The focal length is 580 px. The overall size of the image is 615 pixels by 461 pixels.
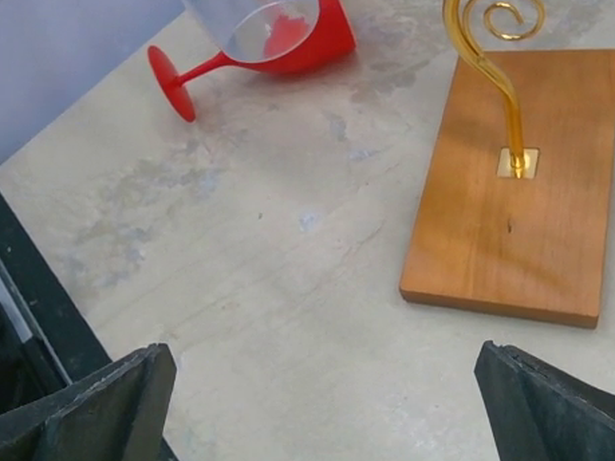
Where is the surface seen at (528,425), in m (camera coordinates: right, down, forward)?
(0.044, 0.039, 0.113)

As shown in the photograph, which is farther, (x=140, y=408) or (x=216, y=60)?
(x=216, y=60)

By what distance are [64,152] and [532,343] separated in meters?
0.483

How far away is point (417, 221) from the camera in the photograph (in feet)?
1.289

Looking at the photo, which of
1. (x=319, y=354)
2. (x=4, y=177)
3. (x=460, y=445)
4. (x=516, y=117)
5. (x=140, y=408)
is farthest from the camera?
(x=4, y=177)

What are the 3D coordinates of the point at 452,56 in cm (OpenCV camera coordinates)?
(12.3, -14.7, 48.9)

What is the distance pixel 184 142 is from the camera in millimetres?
546

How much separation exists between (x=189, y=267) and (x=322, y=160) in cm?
13.7

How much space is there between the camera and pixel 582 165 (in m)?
0.373

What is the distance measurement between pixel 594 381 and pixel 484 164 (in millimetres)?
158

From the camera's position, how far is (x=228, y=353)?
41.4cm

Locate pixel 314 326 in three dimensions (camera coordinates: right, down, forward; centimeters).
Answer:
(0.5, 6.6, 40.1)

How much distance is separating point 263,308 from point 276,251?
47mm

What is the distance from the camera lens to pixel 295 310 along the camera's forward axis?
413 millimetres

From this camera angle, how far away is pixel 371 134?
47.4cm

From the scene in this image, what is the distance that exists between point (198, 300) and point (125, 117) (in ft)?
0.806

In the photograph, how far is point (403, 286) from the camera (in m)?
0.373

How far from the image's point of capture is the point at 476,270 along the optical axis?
360 millimetres

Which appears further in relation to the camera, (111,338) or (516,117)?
(111,338)

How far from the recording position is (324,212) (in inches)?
17.69

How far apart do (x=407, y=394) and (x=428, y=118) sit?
22.2 centimetres

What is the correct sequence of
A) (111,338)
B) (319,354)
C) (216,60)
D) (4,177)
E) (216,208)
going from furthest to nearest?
(4,177)
(216,60)
(216,208)
(111,338)
(319,354)

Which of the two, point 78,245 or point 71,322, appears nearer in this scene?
point 71,322
